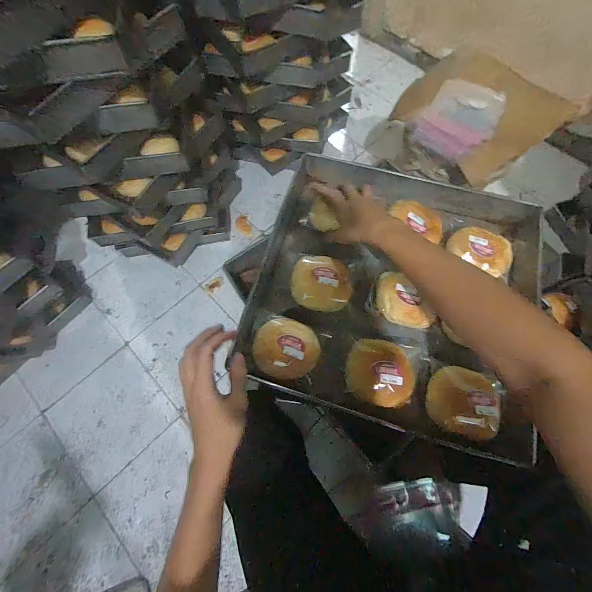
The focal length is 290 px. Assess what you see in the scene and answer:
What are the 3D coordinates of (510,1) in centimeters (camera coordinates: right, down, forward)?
(77.5, -106.5, 103.3)

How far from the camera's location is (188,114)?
0.768 meters

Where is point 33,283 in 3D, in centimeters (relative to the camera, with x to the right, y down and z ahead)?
(-73.8, -3.5, 80.1)

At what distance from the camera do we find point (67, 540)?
698 millimetres

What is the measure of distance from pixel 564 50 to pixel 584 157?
14.82 inches

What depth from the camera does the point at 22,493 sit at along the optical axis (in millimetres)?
722

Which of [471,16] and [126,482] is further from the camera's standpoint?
[471,16]

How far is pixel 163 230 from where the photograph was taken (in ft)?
2.811

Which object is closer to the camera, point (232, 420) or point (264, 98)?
point (232, 420)

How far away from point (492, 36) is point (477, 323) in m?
1.472

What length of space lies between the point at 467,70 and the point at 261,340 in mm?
918

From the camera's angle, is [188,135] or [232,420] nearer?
[232,420]

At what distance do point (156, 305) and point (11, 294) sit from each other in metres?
0.346

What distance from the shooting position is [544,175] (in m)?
1.168

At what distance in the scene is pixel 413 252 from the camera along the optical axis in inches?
13.35

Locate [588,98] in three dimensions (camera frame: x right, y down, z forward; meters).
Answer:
(1.046, -0.706, 1.021)

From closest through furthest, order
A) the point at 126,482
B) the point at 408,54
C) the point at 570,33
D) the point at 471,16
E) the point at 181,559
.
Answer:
the point at 181,559, the point at 126,482, the point at 570,33, the point at 471,16, the point at 408,54

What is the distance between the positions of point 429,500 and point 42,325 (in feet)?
3.488

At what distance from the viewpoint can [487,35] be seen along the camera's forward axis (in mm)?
1140

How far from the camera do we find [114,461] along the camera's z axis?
2.545 ft

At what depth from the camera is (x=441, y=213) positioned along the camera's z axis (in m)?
0.522

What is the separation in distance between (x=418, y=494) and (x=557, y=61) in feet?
4.961

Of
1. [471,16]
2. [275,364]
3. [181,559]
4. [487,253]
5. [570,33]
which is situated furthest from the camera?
[471,16]
